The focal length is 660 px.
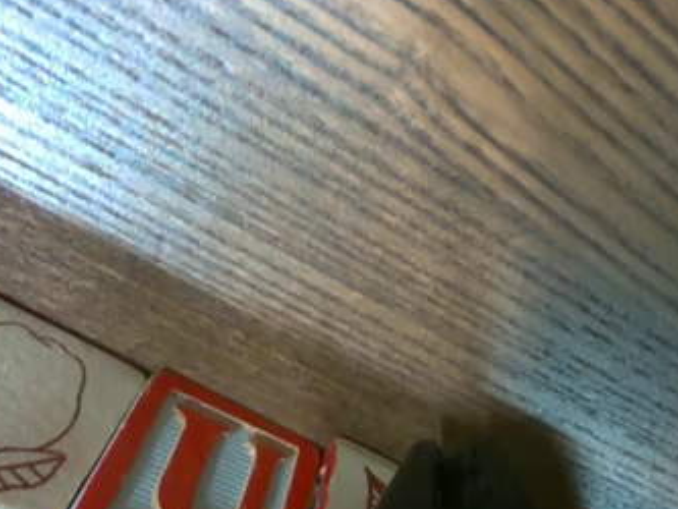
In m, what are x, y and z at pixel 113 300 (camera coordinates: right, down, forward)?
(-0.033, 0.007, 0.106)

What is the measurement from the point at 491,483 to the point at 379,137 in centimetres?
4.4

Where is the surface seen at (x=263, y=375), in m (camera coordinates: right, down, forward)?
(-0.011, 0.019, 0.108)

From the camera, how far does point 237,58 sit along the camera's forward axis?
83mm

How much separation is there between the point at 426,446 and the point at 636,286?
3.7cm

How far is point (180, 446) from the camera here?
4.04 inches

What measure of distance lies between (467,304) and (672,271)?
0.030m

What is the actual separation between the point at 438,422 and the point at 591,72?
0.199 feet

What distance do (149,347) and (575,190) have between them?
0.226ft

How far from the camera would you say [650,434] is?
101 millimetres

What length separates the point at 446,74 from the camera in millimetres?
79

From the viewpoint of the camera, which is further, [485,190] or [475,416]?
[475,416]

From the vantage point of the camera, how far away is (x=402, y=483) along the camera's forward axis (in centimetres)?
7.8

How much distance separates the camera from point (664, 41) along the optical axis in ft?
0.234

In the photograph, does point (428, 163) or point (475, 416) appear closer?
point (428, 163)

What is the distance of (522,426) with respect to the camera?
0.105 m

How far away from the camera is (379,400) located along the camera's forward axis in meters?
0.107

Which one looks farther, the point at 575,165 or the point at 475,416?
the point at 475,416

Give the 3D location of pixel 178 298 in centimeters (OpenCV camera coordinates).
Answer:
(-2.3, 0.6, 10.3)

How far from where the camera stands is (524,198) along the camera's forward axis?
0.085m

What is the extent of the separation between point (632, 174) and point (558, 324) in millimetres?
26
